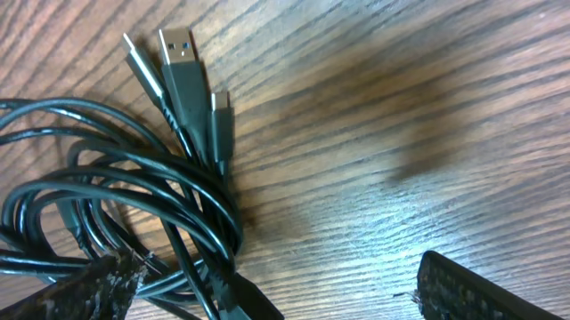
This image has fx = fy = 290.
Question: Camera-to-silver connector at (x=176, y=52) range in m?
Answer: 0.116

Question: Which direction along the image's vertical axis must the gripper shift to point at the silver connector at (x=176, y=52)?
Answer: up

Question: How far laterally do the gripper fingers have to travel to be aligned with the silver connector at (x=176, y=52) in m? Count left as positive.
Answer: 0.043

